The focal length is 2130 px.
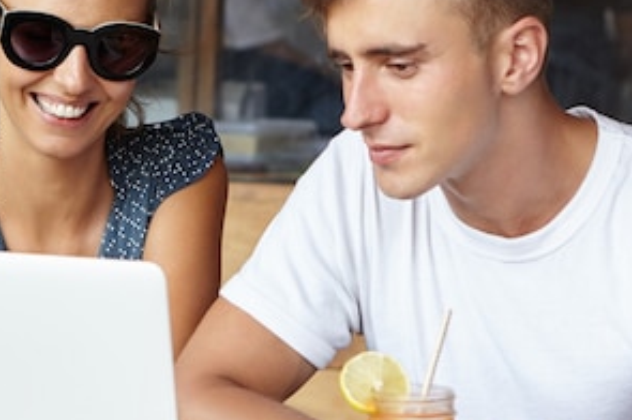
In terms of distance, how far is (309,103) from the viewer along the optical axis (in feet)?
12.6

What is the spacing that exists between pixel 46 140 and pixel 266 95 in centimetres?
140

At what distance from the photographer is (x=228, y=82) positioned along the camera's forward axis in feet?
12.8

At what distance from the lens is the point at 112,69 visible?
2.45 meters

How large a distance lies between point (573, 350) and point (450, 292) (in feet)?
0.48

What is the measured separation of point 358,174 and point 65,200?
1.46 feet

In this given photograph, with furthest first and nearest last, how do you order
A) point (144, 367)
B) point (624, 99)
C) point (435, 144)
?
point (624, 99) > point (435, 144) > point (144, 367)

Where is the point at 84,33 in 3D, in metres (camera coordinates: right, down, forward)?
(-0.27, -0.20, 2.43)

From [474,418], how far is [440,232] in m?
0.20

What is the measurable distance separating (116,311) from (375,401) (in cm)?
27

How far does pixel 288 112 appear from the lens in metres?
3.86

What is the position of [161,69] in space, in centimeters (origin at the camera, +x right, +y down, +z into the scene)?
(-28, -26, 389)

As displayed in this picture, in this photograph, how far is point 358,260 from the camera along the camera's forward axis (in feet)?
7.69

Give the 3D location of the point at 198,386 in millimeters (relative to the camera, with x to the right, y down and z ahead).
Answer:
(-120, 180, 2162)

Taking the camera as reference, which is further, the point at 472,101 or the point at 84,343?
the point at 472,101

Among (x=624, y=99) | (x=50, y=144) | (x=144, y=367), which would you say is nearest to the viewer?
(x=144, y=367)

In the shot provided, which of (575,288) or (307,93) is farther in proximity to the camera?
(307,93)

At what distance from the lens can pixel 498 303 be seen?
2.23 meters

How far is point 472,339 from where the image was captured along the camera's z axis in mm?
2247

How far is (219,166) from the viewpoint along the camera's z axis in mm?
2694

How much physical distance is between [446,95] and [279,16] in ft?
5.90

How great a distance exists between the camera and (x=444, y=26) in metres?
2.12

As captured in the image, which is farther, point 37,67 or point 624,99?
point 624,99
